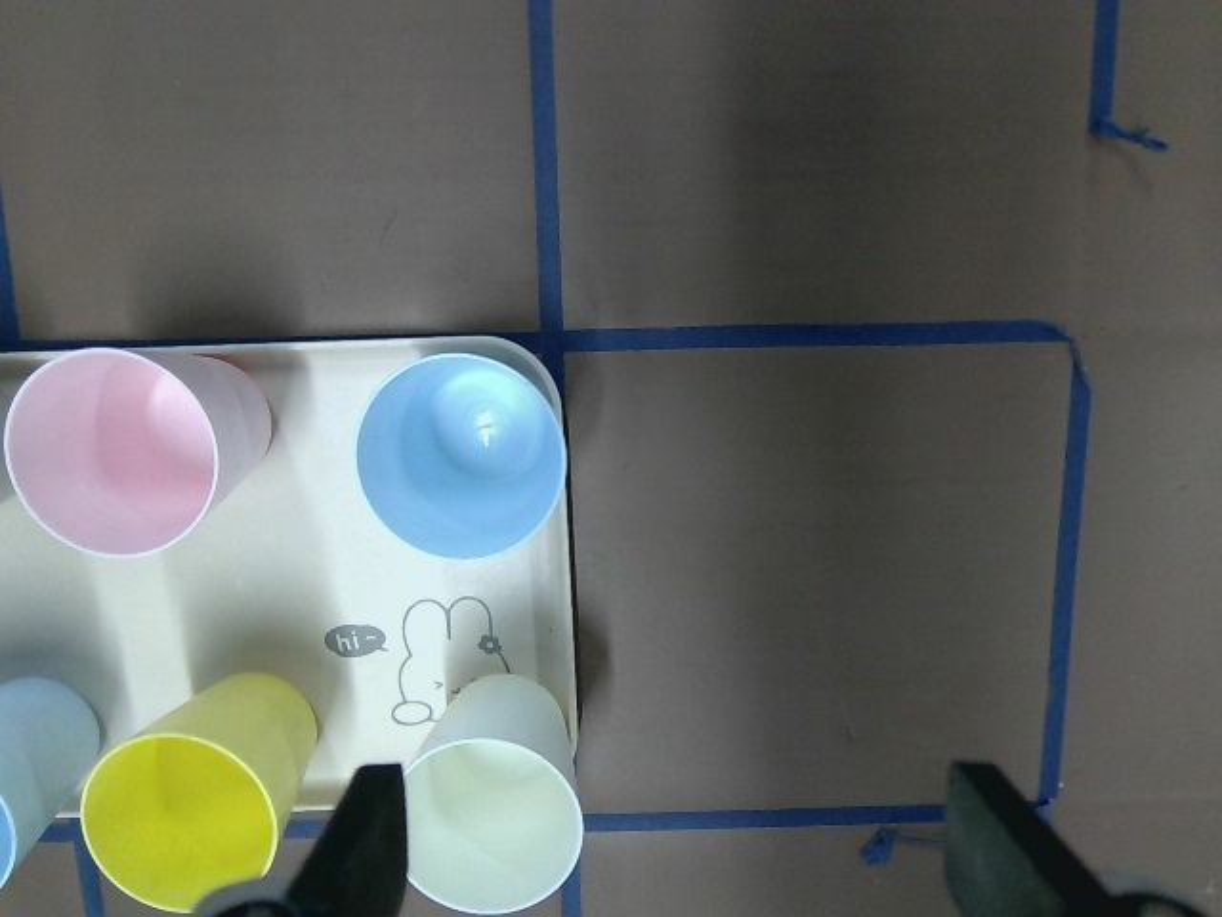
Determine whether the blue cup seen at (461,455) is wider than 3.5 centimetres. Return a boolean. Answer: true
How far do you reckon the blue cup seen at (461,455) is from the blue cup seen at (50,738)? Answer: 21.3 centimetres
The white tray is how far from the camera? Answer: 41.0 centimetres
